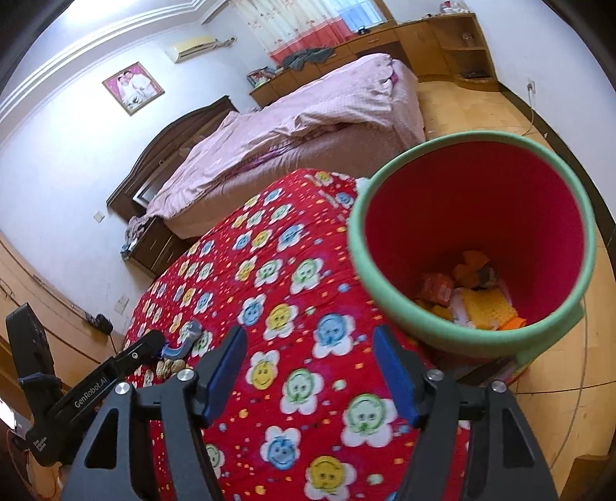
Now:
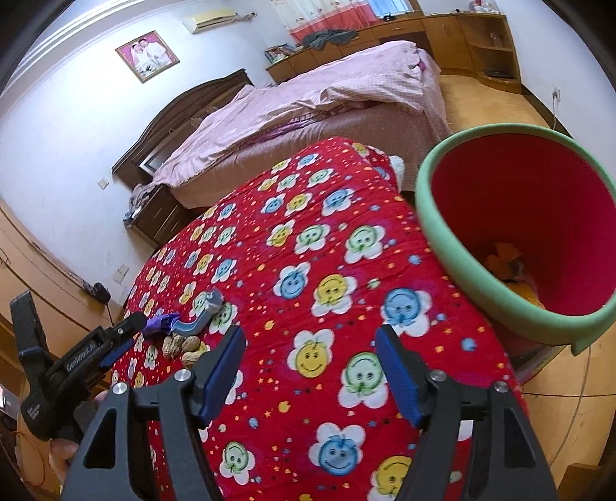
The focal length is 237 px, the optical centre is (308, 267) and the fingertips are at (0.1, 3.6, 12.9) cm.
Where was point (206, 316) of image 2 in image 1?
[188, 343]
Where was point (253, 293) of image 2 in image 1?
[223, 322]
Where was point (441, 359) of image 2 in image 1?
[359, 375]
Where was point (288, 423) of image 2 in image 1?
[246, 427]
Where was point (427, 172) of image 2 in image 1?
[361, 202]
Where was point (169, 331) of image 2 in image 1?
[161, 356]
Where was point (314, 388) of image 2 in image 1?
[264, 398]
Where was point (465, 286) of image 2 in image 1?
[384, 310]
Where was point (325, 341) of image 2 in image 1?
[273, 360]
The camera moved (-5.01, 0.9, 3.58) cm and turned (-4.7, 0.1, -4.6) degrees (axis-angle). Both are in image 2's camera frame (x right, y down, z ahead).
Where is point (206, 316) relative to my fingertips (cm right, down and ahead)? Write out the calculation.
Match in image 1: (188, 343)
Lens distortion: too large to triangulate
Depth ≈ 23.5 cm
Right of the camera ≈ -11.0 cm
Down from the camera ≈ 5.3 cm
Offset = (right, down, depth) - fingertips = (-11.0, 5.3, 23.5) - (0.1, 3.6, 12.9) = (-11.1, 1.7, 10.6) cm
If I closed now, would that point be between the fingertips? no
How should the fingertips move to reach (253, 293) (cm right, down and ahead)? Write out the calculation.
Match in image 1: (223, 322)
Lens distortion: too large to triangulate
Depth ≈ 23.4 cm
Right of the camera ≈ -5.6 cm
Down from the camera ≈ 2.6 cm
Offset = (right, down, depth) - fingertips = (-5.6, 2.6, 23.4) - (0.1, 3.6, 12.9) = (-5.7, -1.0, 10.5) cm
If I closed now, would that point be between the fingertips? no
